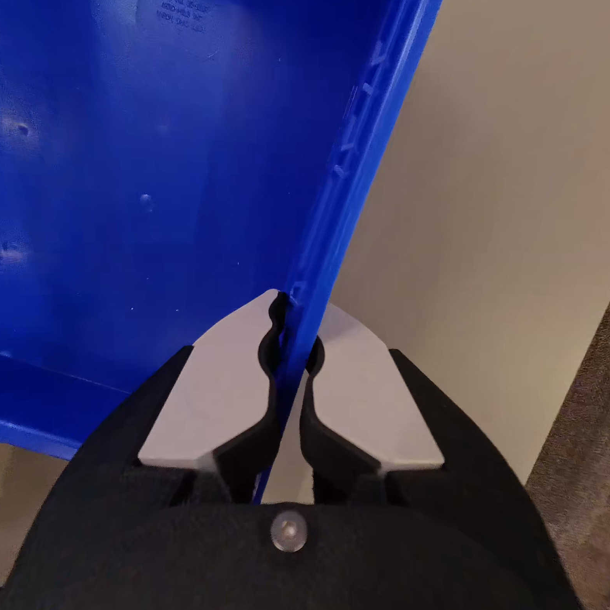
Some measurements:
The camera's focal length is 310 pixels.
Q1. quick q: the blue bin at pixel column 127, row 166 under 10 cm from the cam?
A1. No.

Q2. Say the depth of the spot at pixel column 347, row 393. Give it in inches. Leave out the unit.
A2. 3.1

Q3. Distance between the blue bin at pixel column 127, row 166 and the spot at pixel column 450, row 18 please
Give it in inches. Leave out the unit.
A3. 7.3

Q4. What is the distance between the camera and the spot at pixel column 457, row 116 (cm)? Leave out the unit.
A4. 17.4

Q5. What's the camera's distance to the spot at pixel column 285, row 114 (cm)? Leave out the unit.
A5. 16.6

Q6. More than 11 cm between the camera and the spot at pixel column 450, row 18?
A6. Yes.

